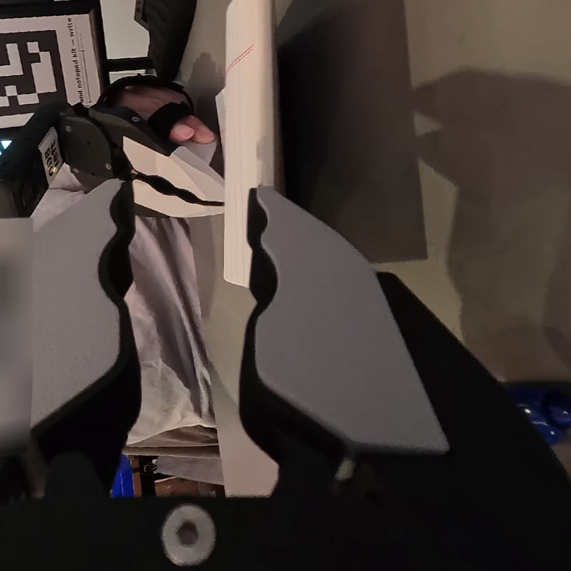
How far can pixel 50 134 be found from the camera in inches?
11.98

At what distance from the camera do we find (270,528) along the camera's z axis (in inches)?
2.13

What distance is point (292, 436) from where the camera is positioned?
7.3cm

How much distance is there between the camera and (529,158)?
0.403ft

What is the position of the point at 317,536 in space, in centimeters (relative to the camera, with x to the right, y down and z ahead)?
(0.2, 2.6, 5.5)

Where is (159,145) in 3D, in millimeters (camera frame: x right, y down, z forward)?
(-89, -99, 291)

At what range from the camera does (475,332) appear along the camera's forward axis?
151mm

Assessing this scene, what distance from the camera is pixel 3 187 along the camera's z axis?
10.20 inches

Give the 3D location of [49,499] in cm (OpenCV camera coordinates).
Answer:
(-2.8, 2.5, 5.2)

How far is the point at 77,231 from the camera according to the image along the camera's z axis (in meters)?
0.094

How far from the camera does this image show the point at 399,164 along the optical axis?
16.4 centimetres

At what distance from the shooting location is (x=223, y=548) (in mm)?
52
